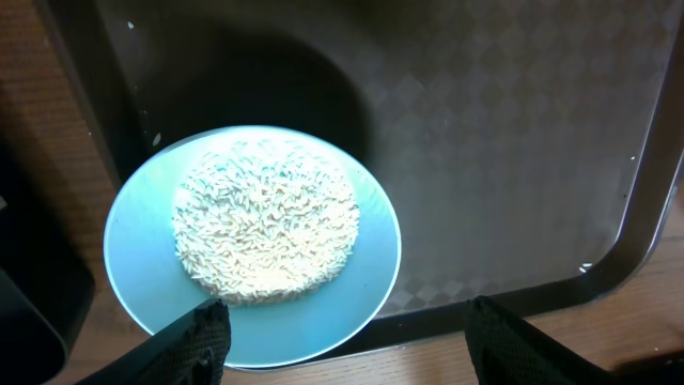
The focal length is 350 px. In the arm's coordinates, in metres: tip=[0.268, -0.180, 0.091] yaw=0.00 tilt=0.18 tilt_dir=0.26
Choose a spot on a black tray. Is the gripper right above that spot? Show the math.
Black tray: at (499, 102)
Spot straight below the gripper: (313, 194)
Offset right in the picture ≈ 0.099 m
Offset up in the picture ≈ 0.041 m
Picture right, in the arm's axes = (cos(yaw), sin(yaw)) = (cos(0.00), sin(0.00)) = (1.000, 0.000)
Picture up, in the arm's axes = (-sin(yaw), cos(yaw)) = (0.000, 1.000)
Move = offset right · picture right + offset up · picture up = 0.099 · (1.000, 0.000) + 0.041 · (0.000, 1.000) = (0.099, 0.041) m
Target = tip + move = (0.268, -0.180) + (0.099, 0.041) = (0.367, -0.139) m
Length of the move = √(0.099² + 0.041²) = 0.107 m
Lined up (within 0.02 m)? 0.107 ≥ 0.02, so no
